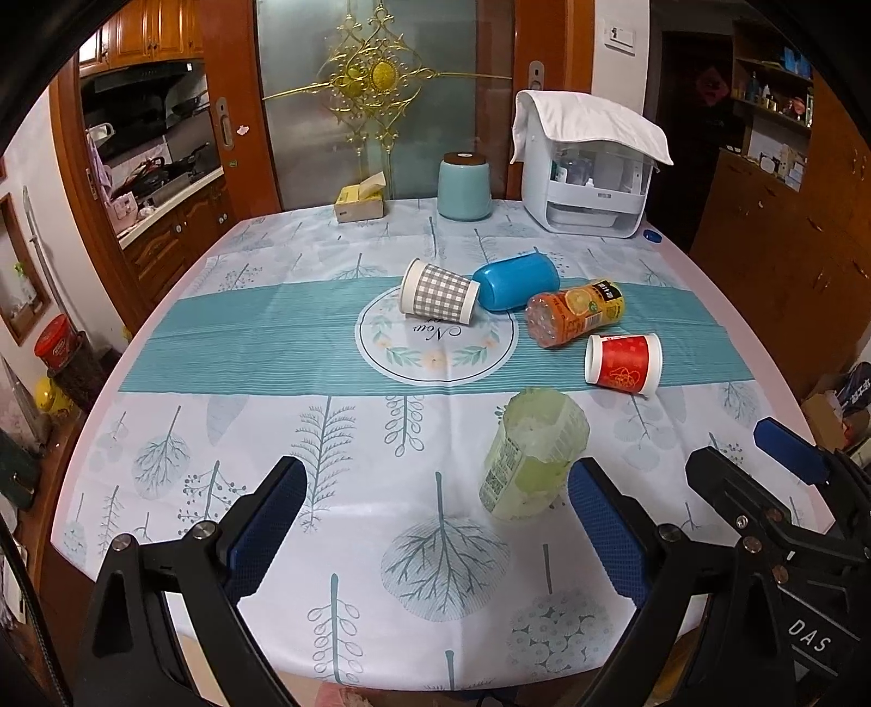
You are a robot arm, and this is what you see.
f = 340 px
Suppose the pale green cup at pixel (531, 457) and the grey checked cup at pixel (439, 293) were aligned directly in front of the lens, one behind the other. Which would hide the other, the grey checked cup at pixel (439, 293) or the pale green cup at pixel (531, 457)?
the pale green cup
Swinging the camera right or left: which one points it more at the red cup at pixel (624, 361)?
right
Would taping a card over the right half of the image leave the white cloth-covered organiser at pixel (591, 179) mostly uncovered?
no
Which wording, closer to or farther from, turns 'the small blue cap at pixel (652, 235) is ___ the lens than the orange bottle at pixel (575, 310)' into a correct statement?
farther from
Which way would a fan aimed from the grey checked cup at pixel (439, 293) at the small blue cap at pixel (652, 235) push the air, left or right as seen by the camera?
right
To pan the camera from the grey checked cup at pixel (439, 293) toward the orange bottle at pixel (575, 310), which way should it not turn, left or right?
left
